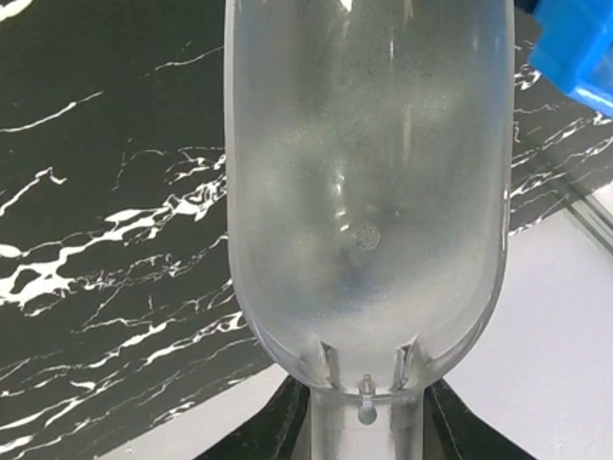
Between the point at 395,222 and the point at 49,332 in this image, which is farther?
the point at 49,332

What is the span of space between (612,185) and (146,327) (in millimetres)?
595

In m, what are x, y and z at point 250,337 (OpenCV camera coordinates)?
(-0.044, 0.087, 0.452)

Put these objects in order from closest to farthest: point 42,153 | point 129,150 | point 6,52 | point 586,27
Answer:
point 6,52, point 42,153, point 129,150, point 586,27

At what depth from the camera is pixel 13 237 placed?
25.5cm

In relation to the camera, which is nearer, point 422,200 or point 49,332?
point 422,200

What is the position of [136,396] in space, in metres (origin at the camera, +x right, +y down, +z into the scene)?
(-0.126, 0.125, 0.423)

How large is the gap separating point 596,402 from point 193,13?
0.552 meters

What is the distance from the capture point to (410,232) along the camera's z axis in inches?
4.64

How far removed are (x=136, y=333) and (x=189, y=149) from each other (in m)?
0.147

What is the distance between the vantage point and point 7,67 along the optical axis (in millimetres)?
201

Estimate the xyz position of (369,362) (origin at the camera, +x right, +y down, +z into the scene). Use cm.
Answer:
(1.3, 2.7, 11.1)

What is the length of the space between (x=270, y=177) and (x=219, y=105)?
0.150 metres

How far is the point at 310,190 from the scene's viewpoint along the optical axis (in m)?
0.119

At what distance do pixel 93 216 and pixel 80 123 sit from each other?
0.054 metres

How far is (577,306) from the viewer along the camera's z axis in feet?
2.051

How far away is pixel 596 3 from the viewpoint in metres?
0.277

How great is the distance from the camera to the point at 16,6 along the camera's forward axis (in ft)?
0.620

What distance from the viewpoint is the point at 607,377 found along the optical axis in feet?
1.877

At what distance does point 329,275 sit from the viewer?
0.117 metres

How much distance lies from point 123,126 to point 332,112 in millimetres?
147

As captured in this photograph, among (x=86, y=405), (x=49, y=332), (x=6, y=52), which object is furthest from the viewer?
(x=86, y=405)
